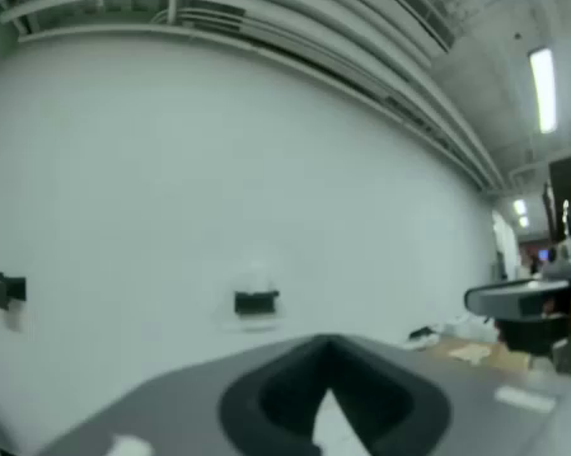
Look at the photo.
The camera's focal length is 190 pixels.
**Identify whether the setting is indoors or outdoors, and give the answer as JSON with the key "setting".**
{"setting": "indoors"}

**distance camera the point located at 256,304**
767 mm

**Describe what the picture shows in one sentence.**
A blurry wide-angle view from a gripper camera shows a black gripper part over a grey surface, facing a large white wall with a small black object on it, with pipes overhead and a cluttered area off to the right.

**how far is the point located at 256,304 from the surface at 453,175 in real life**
2723 mm

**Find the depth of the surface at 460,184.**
1941 mm

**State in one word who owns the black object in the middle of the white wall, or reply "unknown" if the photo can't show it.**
Unknown

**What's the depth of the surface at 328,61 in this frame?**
1101 mm

